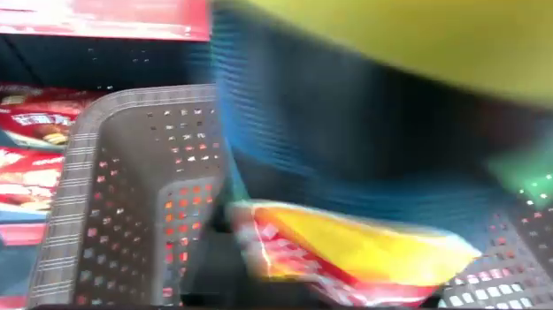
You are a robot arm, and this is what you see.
### For this photo, is the point at (x=518, y=212) or the point at (x=57, y=275) closer to the camera?
point at (x=57, y=275)

### i need the depth for the point at (x=44, y=185)
Give it in inches.
16.4

### Looking at this photo, would you say the point at (x=188, y=180) is nearer to the camera than the point at (x=143, y=17)? (yes/no)
No

### Quick one: depth of the point at (x=467, y=279) in inches?
9.7

### how far between the point at (x=188, y=180) and the point at (x=508, y=248)
Give it in inches.
11.5

### How far is the point at (x=143, y=17) located from the point at (x=57, y=275) in inches?
6.7

